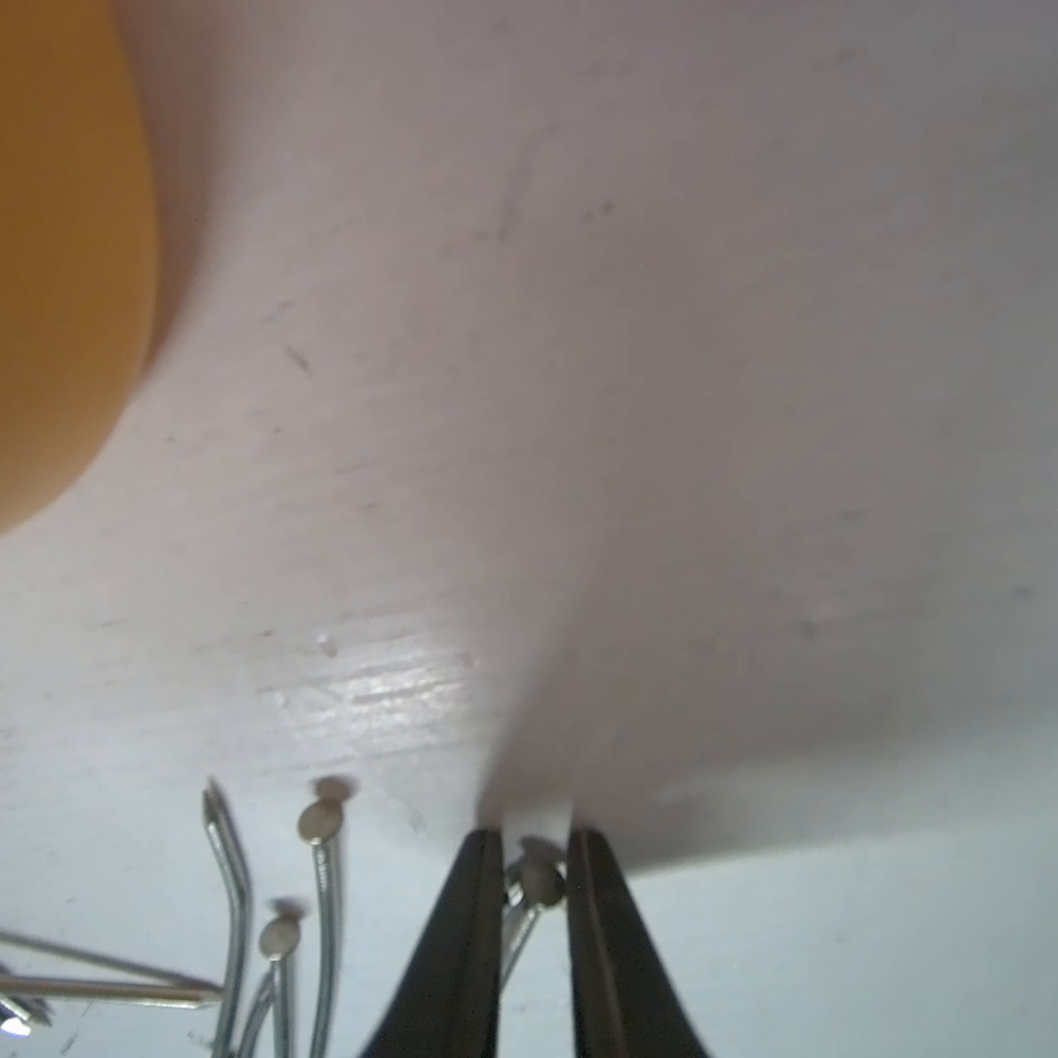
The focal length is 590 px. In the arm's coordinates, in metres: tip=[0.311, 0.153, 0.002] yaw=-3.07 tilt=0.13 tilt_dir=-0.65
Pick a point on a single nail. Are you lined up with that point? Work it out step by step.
Single nail: at (537, 884)
Going straight down, the gripper lands at: (536, 861)
Offset right in the image ≈ 0.001 m
Offset up in the image ≈ 0.002 m
Image right, in the arm's axes = (cos(yaw), sin(yaw)) = (cos(-3.07), sin(-3.07)) = (-0.997, -0.072)
Image up, in the arm's axes = (-sin(yaw), cos(yaw)) = (0.072, -0.997)
Move = offset right × image right + offset up × image up = 0.001 × (-0.997, -0.072) + 0.002 × (0.072, -0.997) = (-0.001, -0.002) m
Goal = tip + move = (0.311, 0.153) + (-0.001, -0.002) = (0.310, 0.151) m
Distance to move = √((-0.001)² + (-0.002)²) = 0.002 m
Lined up (within 0.02 m)? 0.002 < 0.02, so yes
